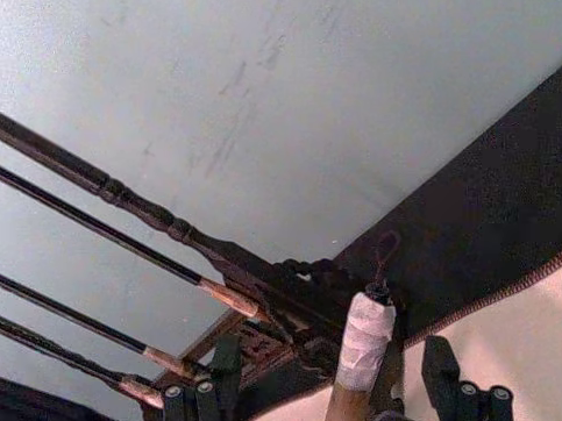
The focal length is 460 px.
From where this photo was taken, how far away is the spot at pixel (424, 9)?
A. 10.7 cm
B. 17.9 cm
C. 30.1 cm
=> C
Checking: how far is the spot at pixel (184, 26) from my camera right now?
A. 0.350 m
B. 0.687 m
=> A
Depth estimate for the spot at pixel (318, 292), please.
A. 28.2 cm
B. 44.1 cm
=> A
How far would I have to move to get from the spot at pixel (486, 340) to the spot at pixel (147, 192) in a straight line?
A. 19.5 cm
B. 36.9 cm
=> B
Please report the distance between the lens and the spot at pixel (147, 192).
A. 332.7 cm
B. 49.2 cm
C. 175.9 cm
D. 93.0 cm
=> B
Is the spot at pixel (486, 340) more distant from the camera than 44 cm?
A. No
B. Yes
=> A
